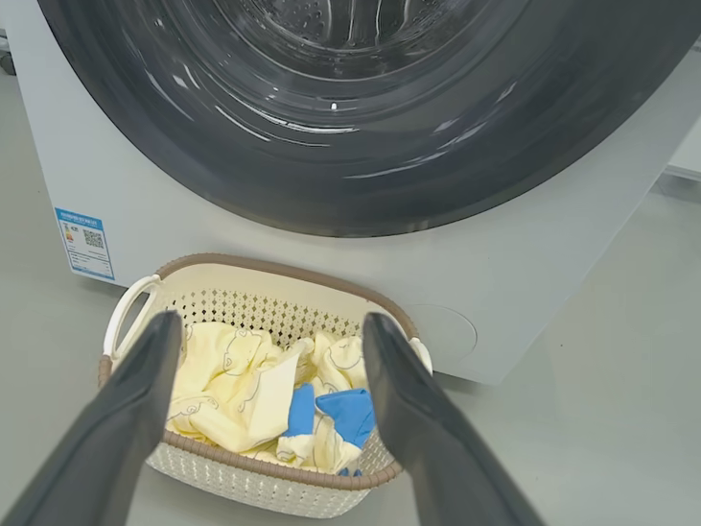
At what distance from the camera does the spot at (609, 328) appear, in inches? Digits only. 30
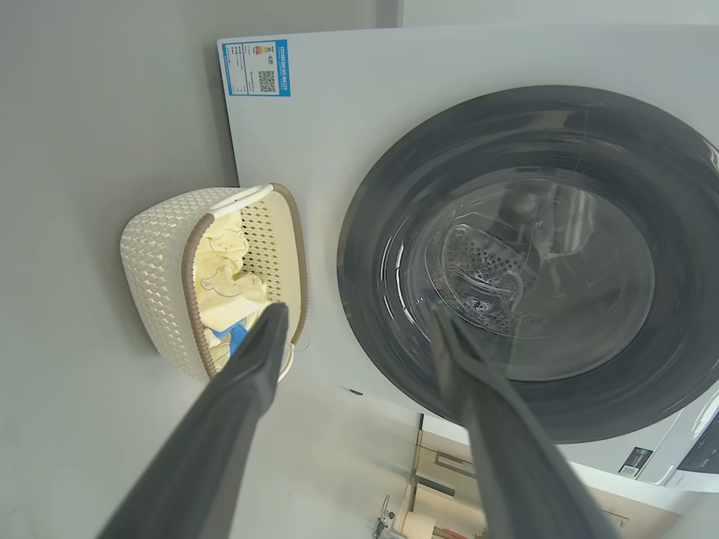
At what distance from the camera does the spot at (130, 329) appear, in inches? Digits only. 20
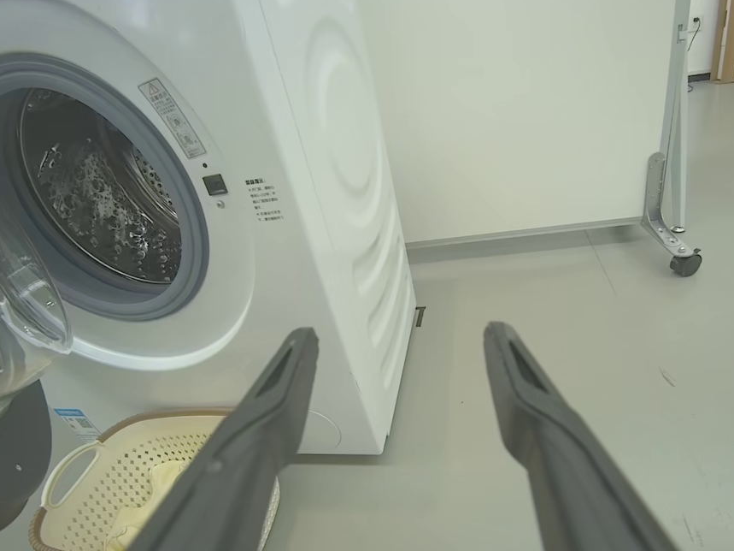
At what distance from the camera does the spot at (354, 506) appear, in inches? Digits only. 24
